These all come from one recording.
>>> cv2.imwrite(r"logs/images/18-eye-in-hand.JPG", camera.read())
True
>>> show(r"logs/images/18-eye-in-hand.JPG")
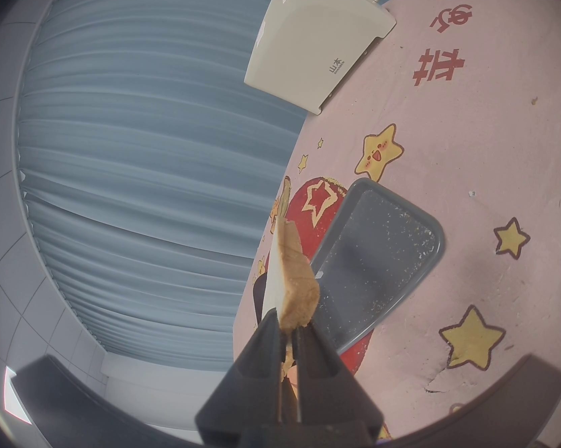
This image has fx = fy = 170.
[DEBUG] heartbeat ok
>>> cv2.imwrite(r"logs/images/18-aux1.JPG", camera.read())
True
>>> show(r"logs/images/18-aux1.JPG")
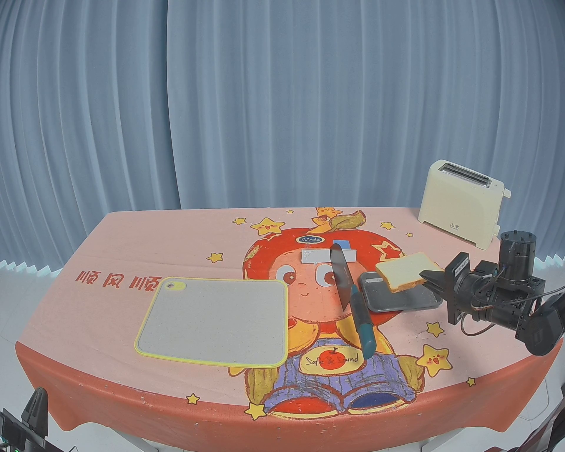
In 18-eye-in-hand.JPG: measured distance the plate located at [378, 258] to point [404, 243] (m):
0.026
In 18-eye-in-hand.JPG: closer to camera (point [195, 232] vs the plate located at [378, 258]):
plate located at [378, 258]
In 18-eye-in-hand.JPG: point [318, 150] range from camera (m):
0.278
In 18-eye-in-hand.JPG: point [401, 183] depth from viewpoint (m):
0.119
